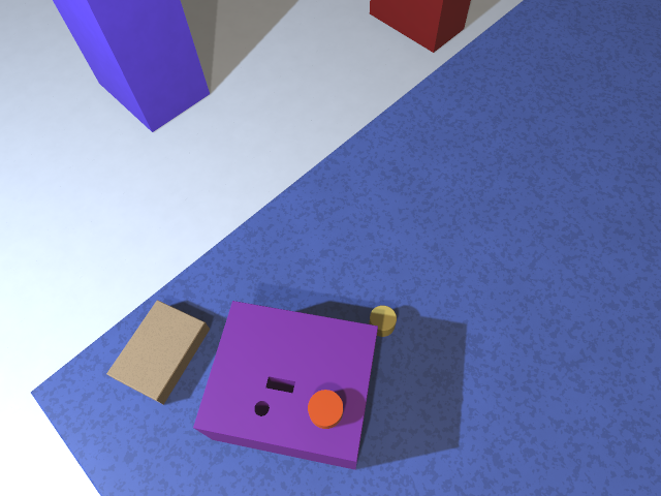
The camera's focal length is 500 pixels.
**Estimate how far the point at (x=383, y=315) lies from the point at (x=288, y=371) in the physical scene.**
Around 12.4 cm.

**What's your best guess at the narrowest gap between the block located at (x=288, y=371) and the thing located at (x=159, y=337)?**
Around 3.6 cm.

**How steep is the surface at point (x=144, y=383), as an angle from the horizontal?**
Around 0°.

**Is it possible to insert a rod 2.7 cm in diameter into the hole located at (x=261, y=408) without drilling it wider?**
Nope.

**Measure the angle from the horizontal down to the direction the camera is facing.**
Around 61°.

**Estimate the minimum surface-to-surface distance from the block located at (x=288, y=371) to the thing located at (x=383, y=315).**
Around 1.5 cm.

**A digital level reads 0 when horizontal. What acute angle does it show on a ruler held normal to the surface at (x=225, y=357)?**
Around 90°.

